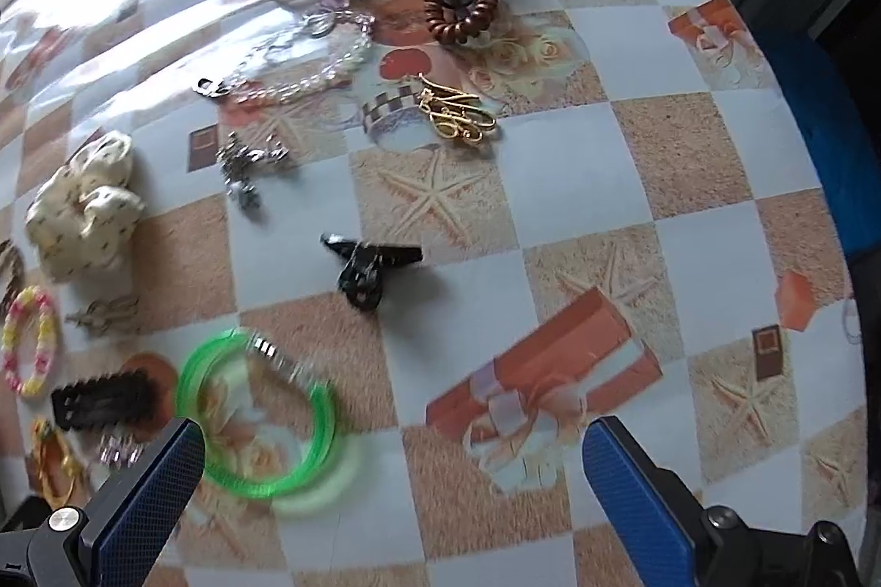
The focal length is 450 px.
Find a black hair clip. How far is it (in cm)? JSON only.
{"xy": [361, 281], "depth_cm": 18.6}
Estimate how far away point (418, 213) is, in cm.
20.1
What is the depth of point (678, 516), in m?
0.067
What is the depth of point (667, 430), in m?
0.170
